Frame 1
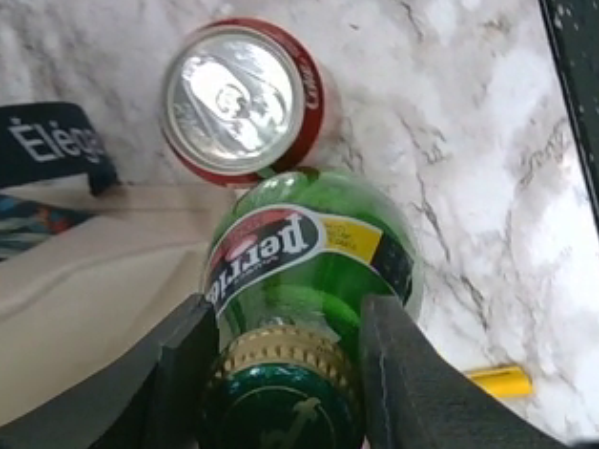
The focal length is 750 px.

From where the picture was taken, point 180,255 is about 34.0 centimeters away.
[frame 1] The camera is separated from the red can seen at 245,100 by 27.5 centimeters.
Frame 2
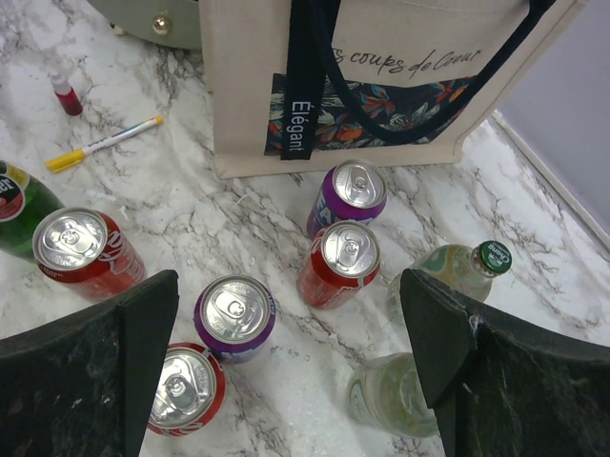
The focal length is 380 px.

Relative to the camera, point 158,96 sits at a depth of 49.4 centimeters.
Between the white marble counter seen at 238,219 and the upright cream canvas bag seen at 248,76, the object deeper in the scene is the white marble counter.
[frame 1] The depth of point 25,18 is 40.2 centimeters.
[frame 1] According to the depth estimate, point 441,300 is 38.7 centimeters from the camera.
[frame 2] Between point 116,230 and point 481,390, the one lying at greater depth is point 116,230.
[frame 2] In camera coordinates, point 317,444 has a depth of 36.6 centimeters.
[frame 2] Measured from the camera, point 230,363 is 34.7 centimeters away.
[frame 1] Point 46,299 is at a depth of 23.4 centimeters.
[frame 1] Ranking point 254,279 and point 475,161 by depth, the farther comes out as point 475,161.
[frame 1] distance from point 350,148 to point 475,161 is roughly 6.4 centimeters
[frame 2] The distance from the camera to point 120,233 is 31.5 centimeters.
